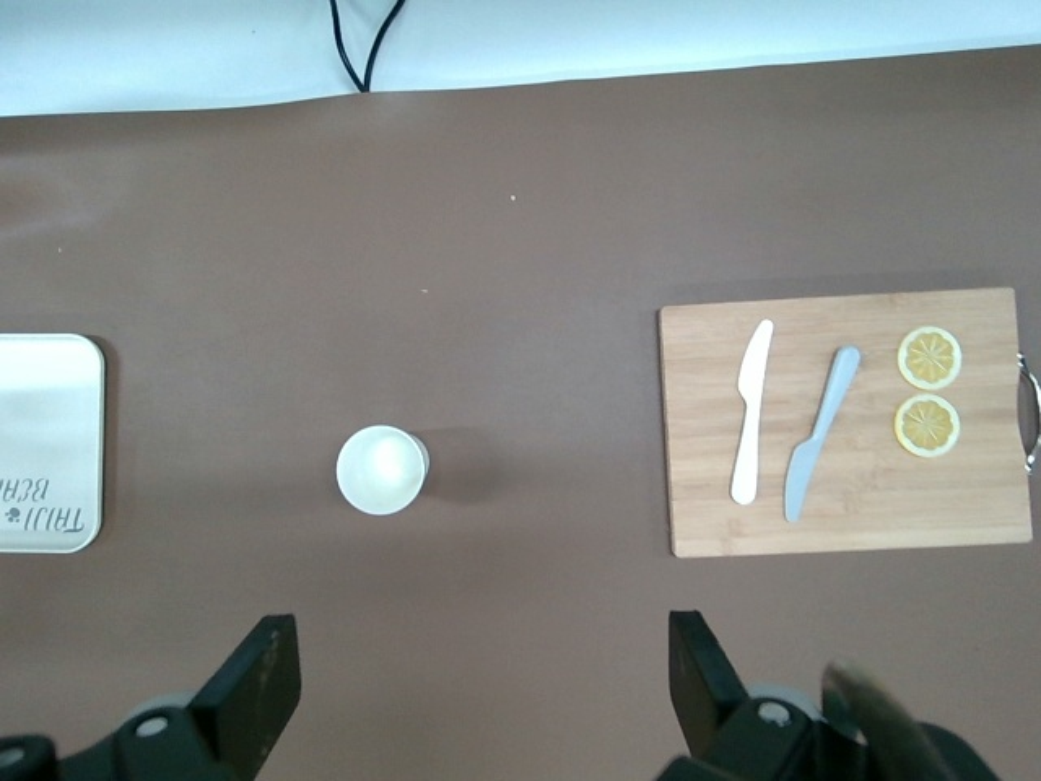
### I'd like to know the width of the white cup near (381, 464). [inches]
3.0 inches

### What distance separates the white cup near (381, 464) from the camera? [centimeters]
54.8 centimeters

